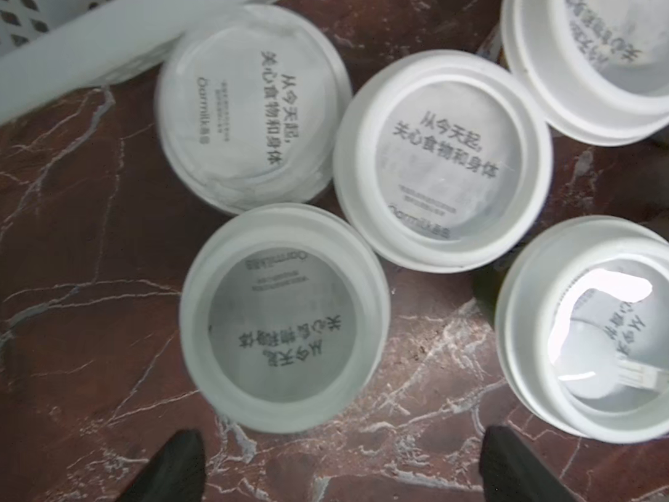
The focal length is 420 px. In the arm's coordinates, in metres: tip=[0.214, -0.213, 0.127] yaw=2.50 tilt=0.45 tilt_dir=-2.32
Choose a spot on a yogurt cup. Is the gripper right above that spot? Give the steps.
Yogurt cup: pixel (287, 300)
Spot straight below the gripper: (335, 371)
Offset right in the picture ≈ -0.016 m
Offset up in the picture ≈ 0.021 m
Picture right, in the arm's axes = (cos(yaw), sin(yaw)) = (cos(2.50), sin(2.50)) = (-0.801, 0.598)
Picture up, in the arm's axes = (-sin(yaw), cos(yaw)) = (-0.598, -0.801)
Move = offset right × picture right + offset up × picture up = -0.016 × (-0.801, 0.598) + 0.021 × (-0.598, -0.801) = (0.000, -0.026) m
Target = tip + move = (0.214, -0.213) + (0.000, -0.026) = (0.214, -0.239) m
Length of the move = √(0.000² + (-0.026)²) = 0.026 m
Lined up (within 0.02 m)? 0.026 ≥ 0.02, so no
